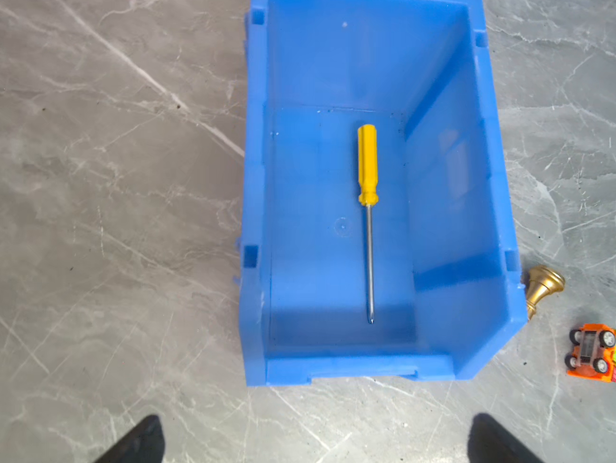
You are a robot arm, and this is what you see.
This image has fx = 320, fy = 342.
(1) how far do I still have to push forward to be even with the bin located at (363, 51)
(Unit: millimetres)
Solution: 219
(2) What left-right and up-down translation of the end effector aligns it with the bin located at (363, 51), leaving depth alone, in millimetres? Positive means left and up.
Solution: -35, 106
